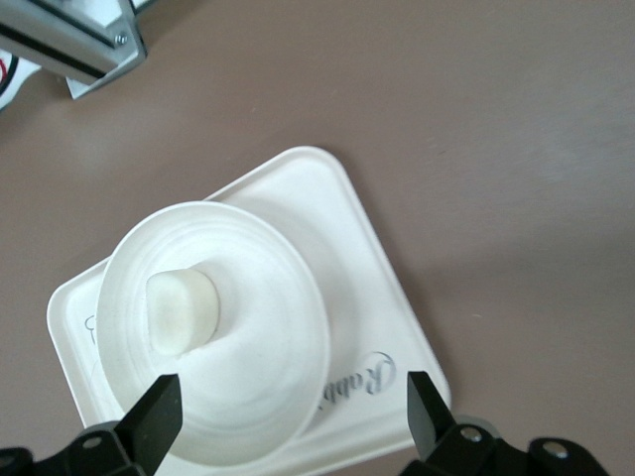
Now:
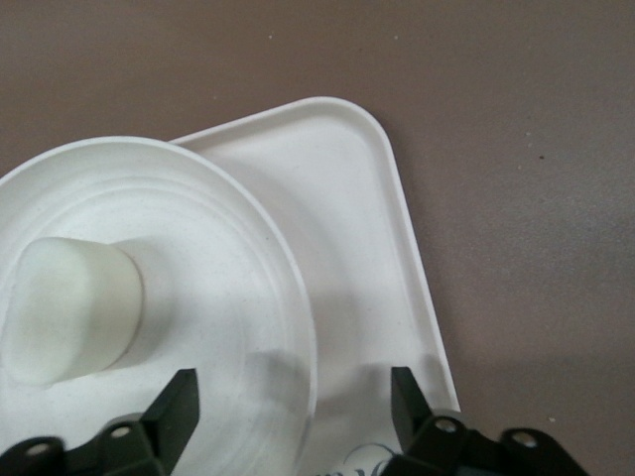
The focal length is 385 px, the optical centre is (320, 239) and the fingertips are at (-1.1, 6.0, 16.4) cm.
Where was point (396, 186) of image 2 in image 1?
[353, 195]
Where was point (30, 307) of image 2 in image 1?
[160, 314]
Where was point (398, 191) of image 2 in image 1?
[354, 198]
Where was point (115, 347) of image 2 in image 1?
[210, 328]
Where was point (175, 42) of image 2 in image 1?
[194, 126]
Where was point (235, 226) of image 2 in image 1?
[261, 240]
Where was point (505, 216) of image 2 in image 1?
[426, 196]
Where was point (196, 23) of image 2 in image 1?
[204, 110]
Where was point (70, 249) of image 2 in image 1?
[172, 277]
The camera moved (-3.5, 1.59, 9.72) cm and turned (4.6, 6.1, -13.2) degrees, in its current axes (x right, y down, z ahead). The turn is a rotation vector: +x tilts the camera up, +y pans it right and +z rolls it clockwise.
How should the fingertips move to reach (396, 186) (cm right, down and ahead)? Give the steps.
Same point in image 1: (353, 195)
Lens distortion: small
Without the rotation = (353, 195) rotated by (-4.6, -6.1, 13.2) degrees = (318, 230)
Shift in x = 318 - 396 = -78 px
Pixels from centre = 318 - 320 = -2 px
Depth = (focal length * move right - pixels from centre * move ahead) / shift = (385 * (-3.5) - (-2) * 9.72) / (-78) = (-1347.5 - (-19.44)) / (-78) = -1328.06 / (-78) = 17.0 cm
Right of the camera = (x - centre x) * depth / focal length = (396 - 320) * 17.0 / 385 = 3.4 cm
Down from the camera = (y - centre y) * depth / focal length = (186 - 239) * 17.0 / 385 = -2.3 cm
From the fingertips = (right, down, depth) - fingertips = (3.4, -2.3, 17.0) - (-1.1, 6.0, 16.4) = (4.5, -8.3, 0.6) cm
Is that point where the fingertips would close? no
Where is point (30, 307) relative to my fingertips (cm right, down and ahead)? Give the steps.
Same point in image 1: (160, 314)
Lens distortion: small
Without the rotation = (160, 314) rotated by (-4.6, -6.1, 13.2) degrees = (89, 305)
Shift in x = 89 - 30 = 59 px
Pixels from centre = 89 - 320 = -231 px
Depth = (focal length * move right - pixels from centre * move ahead) / shift = (385 * (-3.5) - (-231) * 9.72) / 59 = (-1347.5 - (-2245.32)) / 59 = 897.82 / 59 = 15.2 cm
Right of the camera: about -11.6 cm
Down from the camera: about 2.8 cm
From the fingertips = (right, down, depth) - fingertips = (-11.6, 2.8, 15.2) - (-1.1, 6.0, 16.4) = (-10.5, -3.2, -1.2) cm
Is that point where the fingertips would close? no
